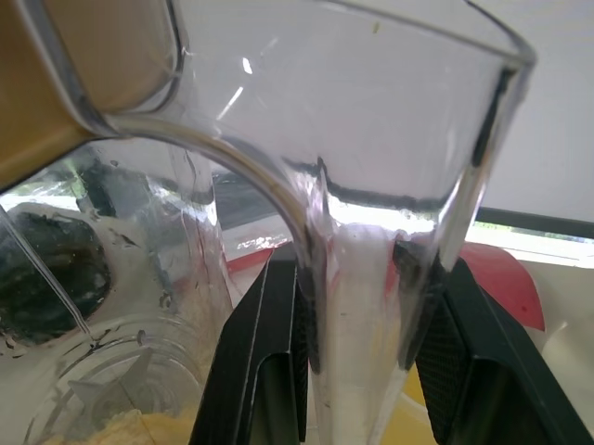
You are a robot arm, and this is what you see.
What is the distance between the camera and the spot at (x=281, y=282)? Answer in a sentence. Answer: The spot at (x=281, y=282) sits 7.1 cm from the camera.
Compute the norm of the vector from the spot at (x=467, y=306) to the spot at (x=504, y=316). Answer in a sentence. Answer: The Euclidean distance from the spot at (x=467, y=306) to the spot at (x=504, y=316) measures 0.9 cm.
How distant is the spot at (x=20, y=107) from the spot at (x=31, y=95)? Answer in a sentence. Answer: The 3D distance between the spot at (x=31, y=95) and the spot at (x=20, y=107) comes to 0.3 cm.
